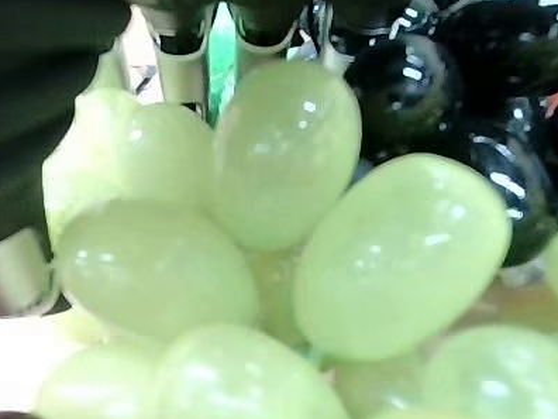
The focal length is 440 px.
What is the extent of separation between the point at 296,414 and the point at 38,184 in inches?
2.07

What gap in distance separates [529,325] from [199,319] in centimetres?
6.1

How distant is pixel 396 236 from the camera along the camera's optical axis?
7.8 cm

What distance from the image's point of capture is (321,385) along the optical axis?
0.073m

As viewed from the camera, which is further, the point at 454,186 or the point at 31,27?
the point at 454,186

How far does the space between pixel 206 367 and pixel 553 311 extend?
2.62 inches

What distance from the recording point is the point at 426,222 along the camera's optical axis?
0.254ft

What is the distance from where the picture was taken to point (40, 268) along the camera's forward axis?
7.5 centimetres

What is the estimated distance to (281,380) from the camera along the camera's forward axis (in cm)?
6.9

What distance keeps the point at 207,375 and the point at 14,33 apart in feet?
0.172

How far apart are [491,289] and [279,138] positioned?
2.10 inches

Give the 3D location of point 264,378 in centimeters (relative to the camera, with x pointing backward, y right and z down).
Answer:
(-6.8, -0.2, 2.6)

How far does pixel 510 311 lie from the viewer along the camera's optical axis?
0.095 metres

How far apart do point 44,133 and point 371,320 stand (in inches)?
2.33

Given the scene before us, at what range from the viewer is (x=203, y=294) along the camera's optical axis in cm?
7.8

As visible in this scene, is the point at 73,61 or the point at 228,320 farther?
the point at 228,320

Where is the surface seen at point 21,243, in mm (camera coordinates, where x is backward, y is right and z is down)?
(-68, -43, 5)

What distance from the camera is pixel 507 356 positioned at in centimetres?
7.5

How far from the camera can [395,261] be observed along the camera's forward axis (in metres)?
0.077

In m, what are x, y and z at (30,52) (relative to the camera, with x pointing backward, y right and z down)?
(-0.048, -0.028, -0.018)
